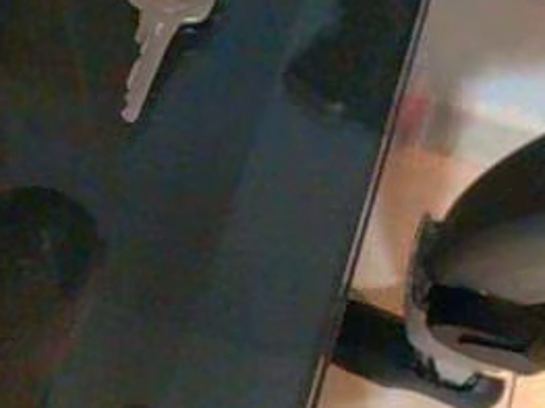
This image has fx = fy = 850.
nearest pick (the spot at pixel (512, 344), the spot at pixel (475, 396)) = the spot at pixel (512, 344)
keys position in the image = (164, 9)
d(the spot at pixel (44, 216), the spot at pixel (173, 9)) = 177 millimetres
